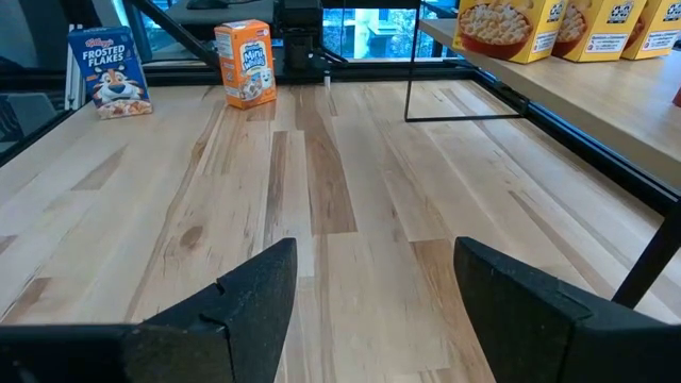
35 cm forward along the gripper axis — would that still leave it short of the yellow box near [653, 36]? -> no
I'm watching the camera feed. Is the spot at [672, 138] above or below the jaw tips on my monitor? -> above
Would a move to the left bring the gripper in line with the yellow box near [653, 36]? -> no
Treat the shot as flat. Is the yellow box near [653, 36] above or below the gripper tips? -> above
